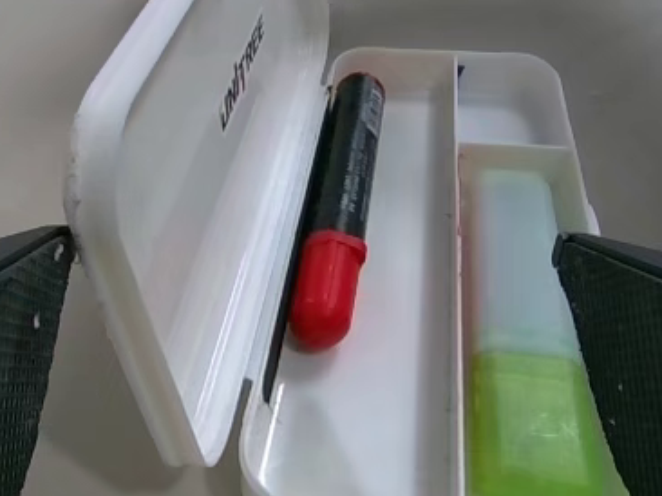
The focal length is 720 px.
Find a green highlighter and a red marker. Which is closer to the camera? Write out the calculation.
Green highlighter: at (536, 440), depth ≈ 15.5 cm
Red marker: at (331, 261), depth ≈ 18.8 cm
Depths: 15.5 < 18.8
Answer: green highlighter
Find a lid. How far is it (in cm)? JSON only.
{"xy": [199, 116], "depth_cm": 15.1}
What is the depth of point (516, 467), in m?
0.152
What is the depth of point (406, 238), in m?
0.216
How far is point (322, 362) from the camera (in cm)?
18.3
